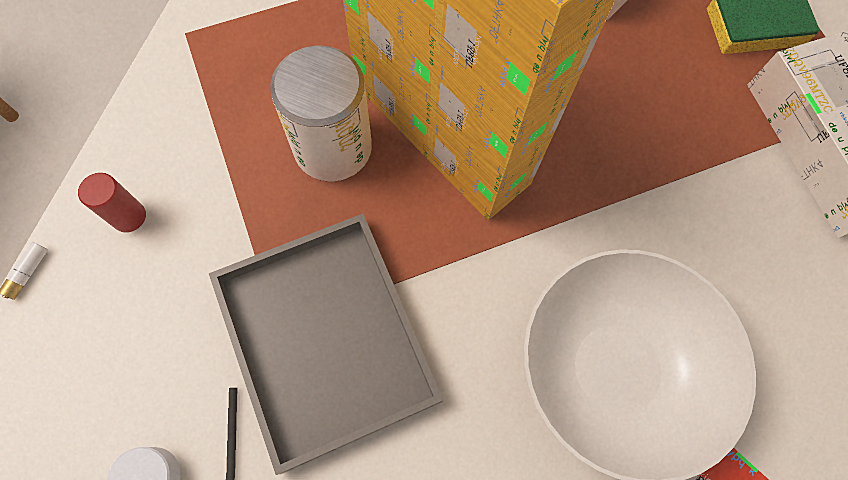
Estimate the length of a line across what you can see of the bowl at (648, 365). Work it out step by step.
Actual span: about 17.6 cm
Edges: (525, 365), (754, 365)
Span in the image = 754 - 525 = 229 px
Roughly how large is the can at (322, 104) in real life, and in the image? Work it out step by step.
Actual span: about 12.1 cm
Edges: (304, 48), (347, 177)
Span in the image = sqrt((347 - 304)^2 + (177 - 48)^2) = 136 px
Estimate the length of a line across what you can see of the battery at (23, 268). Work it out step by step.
Actual span: about 5.1 cm
Edges: (4, 297), (39, 245)
Span in the image = sqrt((39 - 4)^2 + (297 - 245)^2) = 63 px
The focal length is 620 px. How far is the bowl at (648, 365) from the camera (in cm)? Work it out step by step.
Depth = focal length * actual span / span in the image = 620 * 17.6 / 229 = 47.7 cm
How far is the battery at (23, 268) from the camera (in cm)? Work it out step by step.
Depth = focal length * actual span / span in the image = 620 * 5.1 / 63 = 50.2 cm
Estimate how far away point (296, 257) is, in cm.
54.7
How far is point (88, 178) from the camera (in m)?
0.506
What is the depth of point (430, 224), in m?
0.563
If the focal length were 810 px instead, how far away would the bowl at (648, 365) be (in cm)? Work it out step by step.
Depth = focal length * actual span / span in the image = 810 * 17.6 / 229 = 62.3 cm
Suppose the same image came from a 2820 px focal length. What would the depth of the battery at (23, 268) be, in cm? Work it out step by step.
Depth = focal length * actual span / span in the image = 2820 * 5.1 / 63 = 228.3 cm
